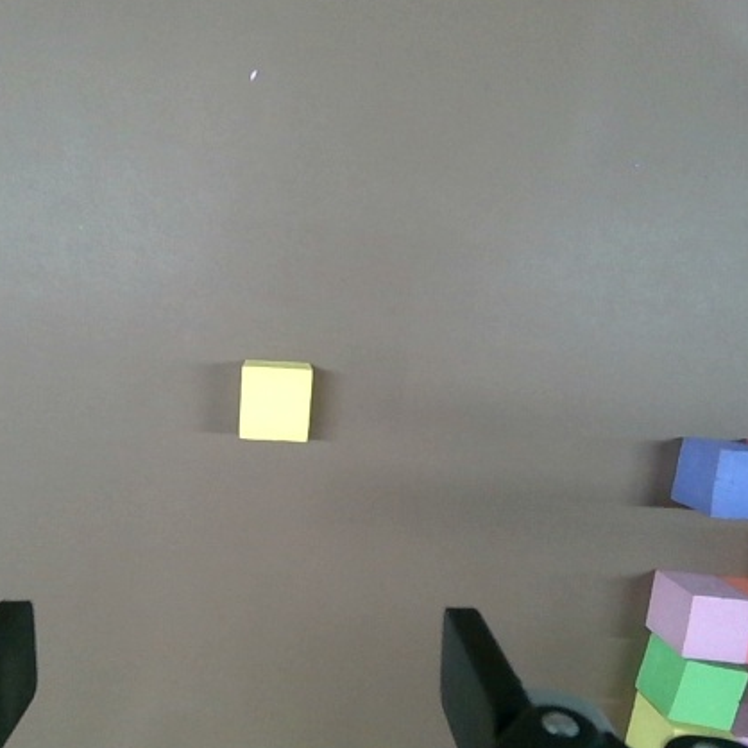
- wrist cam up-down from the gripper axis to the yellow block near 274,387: up by 2 cm
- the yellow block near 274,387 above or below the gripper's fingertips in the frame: above
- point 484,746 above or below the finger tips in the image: below
